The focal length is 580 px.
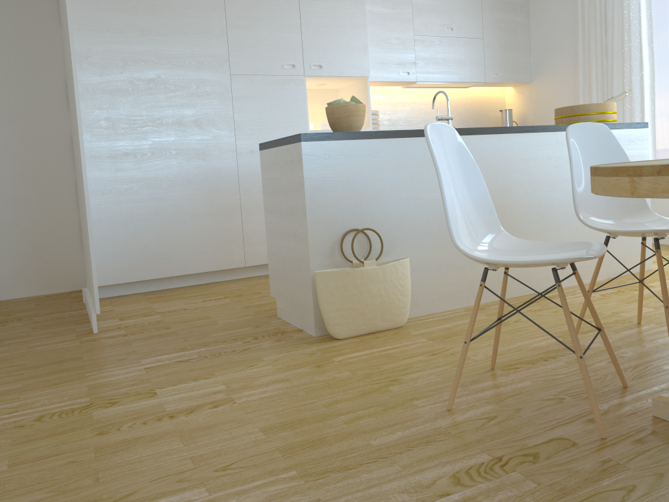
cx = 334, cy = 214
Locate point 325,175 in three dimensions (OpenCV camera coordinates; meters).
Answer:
(-0.04, -0.18, 2.71)

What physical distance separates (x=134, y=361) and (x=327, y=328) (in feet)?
2.81

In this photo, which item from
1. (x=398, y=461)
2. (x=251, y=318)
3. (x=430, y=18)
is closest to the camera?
(x=398, y=461)

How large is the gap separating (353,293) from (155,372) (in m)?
0.91

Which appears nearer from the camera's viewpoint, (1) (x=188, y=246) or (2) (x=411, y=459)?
(2) (x=411, y=459)

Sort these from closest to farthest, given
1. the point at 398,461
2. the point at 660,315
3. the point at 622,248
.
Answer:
the point at 398,461, the point at 660,315, the point at 622,248

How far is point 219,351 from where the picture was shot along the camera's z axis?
2583 millimetres

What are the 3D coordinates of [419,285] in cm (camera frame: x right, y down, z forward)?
(43, 37, 296)

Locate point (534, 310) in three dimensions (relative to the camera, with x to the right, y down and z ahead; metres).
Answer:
(1.01, 0.48, 2.91)

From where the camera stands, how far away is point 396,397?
1.92m

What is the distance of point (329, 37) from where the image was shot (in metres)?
4.67

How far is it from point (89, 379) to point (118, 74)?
2378 millimetres

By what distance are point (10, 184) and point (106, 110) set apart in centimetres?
100

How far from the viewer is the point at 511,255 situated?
1.88 metres

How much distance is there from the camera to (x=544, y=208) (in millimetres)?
3317

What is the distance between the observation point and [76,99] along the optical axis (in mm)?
2997

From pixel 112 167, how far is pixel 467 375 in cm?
291

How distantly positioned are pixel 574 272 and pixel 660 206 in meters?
3.50

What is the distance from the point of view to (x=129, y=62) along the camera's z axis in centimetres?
401

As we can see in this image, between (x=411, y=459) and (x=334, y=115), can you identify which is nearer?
(x=411, y=459)

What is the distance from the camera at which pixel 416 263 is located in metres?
2.94

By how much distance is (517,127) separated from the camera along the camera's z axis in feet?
10.5

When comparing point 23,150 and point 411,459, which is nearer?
point 411,459
